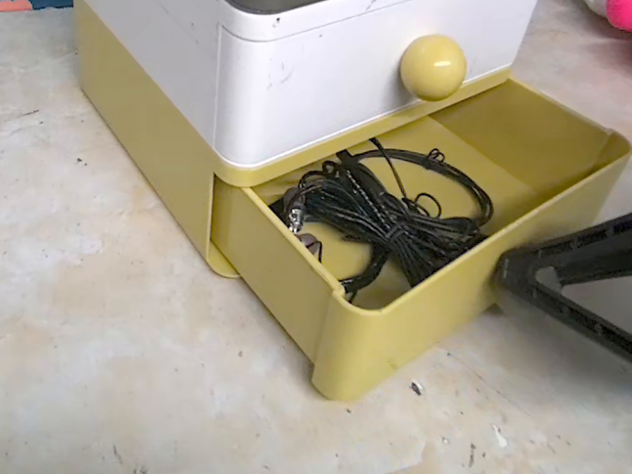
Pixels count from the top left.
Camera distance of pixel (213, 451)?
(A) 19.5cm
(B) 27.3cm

B

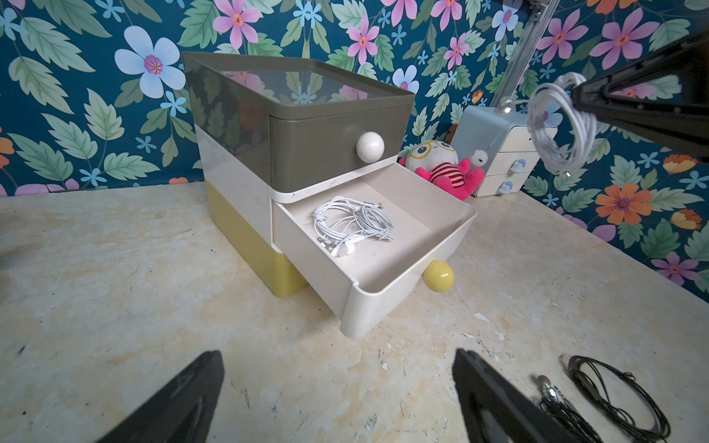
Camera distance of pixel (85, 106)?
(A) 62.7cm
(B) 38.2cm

B

